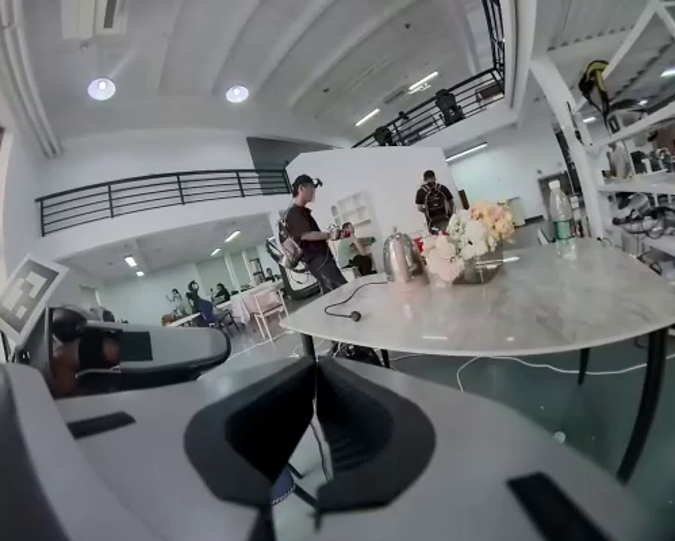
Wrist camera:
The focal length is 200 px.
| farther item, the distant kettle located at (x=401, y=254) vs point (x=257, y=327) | point (x=257, y=327) |
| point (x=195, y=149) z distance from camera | 3.81 m |
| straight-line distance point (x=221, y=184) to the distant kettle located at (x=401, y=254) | 5.11 m |
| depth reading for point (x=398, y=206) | 3.80 m |
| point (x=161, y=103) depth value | 3.05 m |
